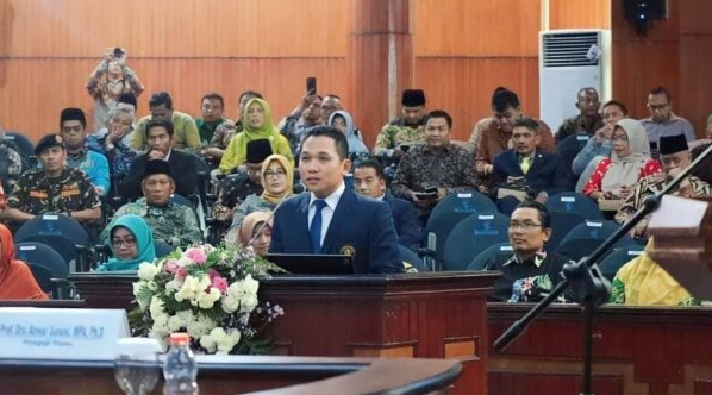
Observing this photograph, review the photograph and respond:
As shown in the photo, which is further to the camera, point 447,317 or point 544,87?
point 544,87

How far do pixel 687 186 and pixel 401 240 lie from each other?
5.61 ft

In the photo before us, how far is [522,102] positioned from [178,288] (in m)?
17.0

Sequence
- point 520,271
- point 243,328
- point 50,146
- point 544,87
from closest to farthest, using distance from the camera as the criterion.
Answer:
1. point 243,328
2. point 520,271
3. point 50,146
4. point 544,87

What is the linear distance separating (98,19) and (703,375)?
53.1 ft

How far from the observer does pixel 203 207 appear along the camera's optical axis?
53.7 ft

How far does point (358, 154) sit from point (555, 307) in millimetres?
8309

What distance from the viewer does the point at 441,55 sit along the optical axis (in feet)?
82.1

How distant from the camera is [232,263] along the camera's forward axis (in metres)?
7.79

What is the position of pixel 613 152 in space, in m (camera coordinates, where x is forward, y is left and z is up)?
(15.51, -1.64, 0.28)

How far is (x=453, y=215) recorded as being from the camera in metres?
14.5

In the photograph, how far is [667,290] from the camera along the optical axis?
10249mm

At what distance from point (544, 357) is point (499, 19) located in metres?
15.4

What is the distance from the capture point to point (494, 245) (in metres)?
12.7

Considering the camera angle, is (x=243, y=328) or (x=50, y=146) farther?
(x=50, y=146)

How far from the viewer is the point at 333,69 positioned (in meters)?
24.8

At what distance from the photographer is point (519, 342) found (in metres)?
9.79

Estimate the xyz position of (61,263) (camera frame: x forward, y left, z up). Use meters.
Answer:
(12.99, 1.58, -0.35)

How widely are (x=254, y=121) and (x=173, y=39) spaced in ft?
25.4

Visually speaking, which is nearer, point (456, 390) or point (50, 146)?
point (456, 390)

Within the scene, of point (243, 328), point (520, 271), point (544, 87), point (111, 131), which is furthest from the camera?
point (544, 87)

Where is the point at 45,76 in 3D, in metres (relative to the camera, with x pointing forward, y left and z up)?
(24.66, 3.15, 1.23)

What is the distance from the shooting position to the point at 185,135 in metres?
19.3
